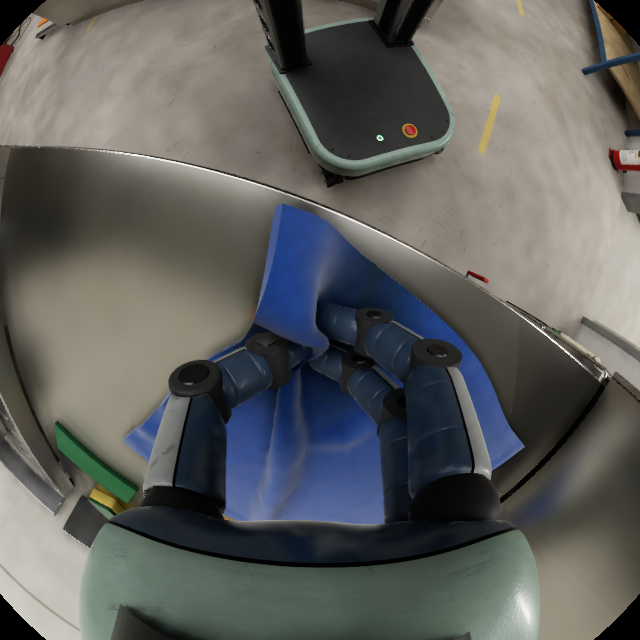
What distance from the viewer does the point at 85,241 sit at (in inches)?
4.47

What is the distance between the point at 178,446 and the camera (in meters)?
0.051

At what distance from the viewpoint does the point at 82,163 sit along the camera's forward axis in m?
0.092

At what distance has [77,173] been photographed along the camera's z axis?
0.309 feet

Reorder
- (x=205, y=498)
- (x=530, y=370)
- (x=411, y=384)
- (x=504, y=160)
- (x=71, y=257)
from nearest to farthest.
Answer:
(x=205, y=498) < (x=411, y=384) < (x=71, y=257) < (x=530, y=370) < (x=504, y=160)

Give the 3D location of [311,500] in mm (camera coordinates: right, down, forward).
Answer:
(-8, 175, 204)

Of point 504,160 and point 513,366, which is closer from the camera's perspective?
point 513,366

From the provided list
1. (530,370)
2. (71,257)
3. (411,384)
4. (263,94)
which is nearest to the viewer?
(411,384)

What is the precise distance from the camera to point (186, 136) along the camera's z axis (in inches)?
29.59

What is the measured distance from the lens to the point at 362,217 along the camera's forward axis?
0.904 meters

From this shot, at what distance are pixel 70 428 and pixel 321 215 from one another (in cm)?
38.8

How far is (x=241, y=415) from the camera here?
0.158m

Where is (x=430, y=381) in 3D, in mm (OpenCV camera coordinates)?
(30, 17, 63)

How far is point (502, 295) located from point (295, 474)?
1.266m

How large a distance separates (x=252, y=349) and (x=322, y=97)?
2.528 ft

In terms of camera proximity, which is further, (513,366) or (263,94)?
(263,94)

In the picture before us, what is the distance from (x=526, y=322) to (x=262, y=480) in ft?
0.781

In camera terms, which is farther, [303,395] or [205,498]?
[303,395]

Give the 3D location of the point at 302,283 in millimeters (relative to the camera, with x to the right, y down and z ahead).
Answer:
(-6, -12, 83)

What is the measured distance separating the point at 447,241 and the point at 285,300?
105.2 centimetres

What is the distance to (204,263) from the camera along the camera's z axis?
0.123 m

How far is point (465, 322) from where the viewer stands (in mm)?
136

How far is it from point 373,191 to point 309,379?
0.912 metres
